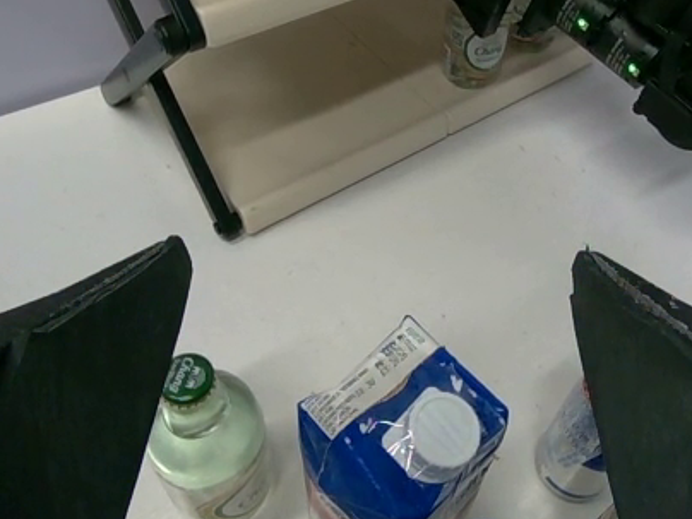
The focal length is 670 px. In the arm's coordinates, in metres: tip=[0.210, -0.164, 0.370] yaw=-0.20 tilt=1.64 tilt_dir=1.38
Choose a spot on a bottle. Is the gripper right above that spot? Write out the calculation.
Bottle: pixel (208, 439)
Spot straight below the gripper: (355, 492)
Error right in the image ≈ -0.076 m
Error up in the image ≈ 0.050 m
Image right, in the arm's axes = (cos(yaw), sin(yaw)) = (cos(-0.20), sin(-0.20)) = (0.980, -0.199)
Image up, in the arm's axes = (-sin(yaw), cos(yaw)) = (0.199, 0.980)
Move = error right × image right + error up × image up = -0.076 × (0.980, -0.199) + 0.050 × (0.199, 0.980) = (-0.065, 0.064) m
New position = tip + move = (0.210, -0.164) + (-0.065, 0.064) = (0.145, -0.100) m
Distance to move = √((-0.065)² + 0.064²) = 0.091 m
Lined up (within 0.02 m)? 0.091 ≥ 0.02, so no
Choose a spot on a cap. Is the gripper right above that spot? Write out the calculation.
Cap: pixel (189, 382)
Spot straight below the gripper: (355, 492)
Error right in the image ≈ -0.083 m
Error up in the image ≈ 0.062 m
Image right, in the arm's axes = (cos(yaw), sin(yaw)) = (cos(-0.20), sin(-0.20)) = (0.980, -0.199)
Image up, in the arm's axes = (-sin(yaw), cos(yaw)) = (0.199, 0.980)
Move = error right × image right + error up × image up = -0.083 × (0.980, -0.199) + 0.062 × (0.199, 0.980) = (-0.069, 0.077) m
New position = tip + move = (0.210, -0.164) + (-0.069, 0.077) = (0.141, -0.087) m
Distance to move = √((-0.069)² + 0.077²) = 0.103 m
Lined up (within 0.02 m)? 0.103 ≥ 0.02, so no
